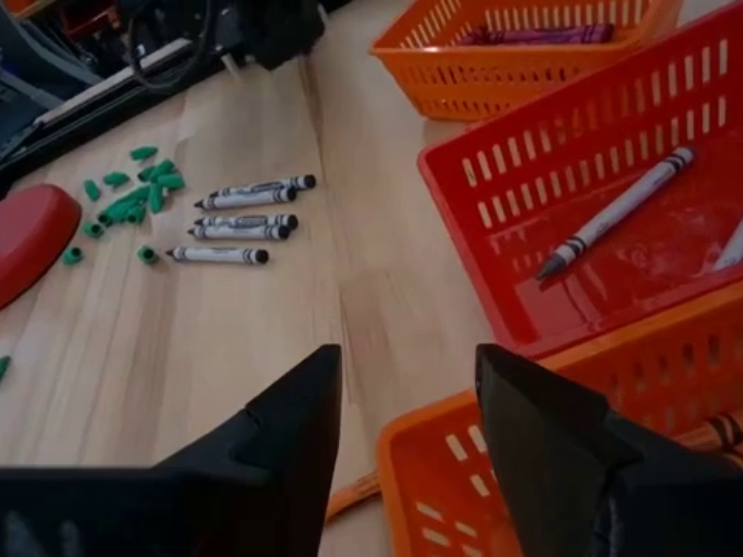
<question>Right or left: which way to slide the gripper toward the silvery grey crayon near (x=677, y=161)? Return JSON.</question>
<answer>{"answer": "right"}</answer>
